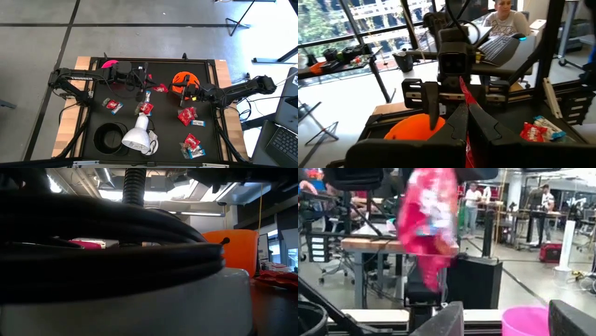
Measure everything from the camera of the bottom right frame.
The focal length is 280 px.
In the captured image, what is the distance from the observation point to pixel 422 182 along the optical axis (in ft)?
0.368

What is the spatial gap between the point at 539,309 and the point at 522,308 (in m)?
0.040

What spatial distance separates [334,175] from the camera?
0.218 meters

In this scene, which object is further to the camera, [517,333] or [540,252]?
[540,252]

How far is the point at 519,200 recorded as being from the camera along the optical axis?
18.395 feet

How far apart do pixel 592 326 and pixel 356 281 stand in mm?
2242

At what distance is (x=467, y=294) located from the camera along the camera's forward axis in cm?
289.7

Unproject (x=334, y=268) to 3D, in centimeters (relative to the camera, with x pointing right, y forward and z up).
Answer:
(-147.9, 383.2, -22.1)

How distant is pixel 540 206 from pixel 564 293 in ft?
7.861

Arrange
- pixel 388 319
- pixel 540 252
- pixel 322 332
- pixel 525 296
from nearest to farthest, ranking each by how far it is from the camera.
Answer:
pixel 322 332 < pixel 388 319 < pixel 525 296 < pixel 540 252

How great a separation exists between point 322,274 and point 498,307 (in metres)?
2.244

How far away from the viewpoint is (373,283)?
10.387 feet

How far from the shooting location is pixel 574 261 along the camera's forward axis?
534.3 cm

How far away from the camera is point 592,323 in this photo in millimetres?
78

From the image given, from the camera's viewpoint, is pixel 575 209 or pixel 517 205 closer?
pixel 575 209

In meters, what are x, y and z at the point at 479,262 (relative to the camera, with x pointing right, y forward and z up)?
(0.354, 2.930, -0.110)

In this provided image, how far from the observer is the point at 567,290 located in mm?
3842

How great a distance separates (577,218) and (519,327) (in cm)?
514.9

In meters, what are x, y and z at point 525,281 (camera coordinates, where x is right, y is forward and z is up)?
(1.236, 4.216, -0.452)

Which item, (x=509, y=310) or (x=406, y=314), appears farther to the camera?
(x=406, y=314)

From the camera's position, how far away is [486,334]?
683mm

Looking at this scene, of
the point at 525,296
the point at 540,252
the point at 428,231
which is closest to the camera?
the point at 428,231

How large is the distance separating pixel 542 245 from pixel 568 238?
0.804m
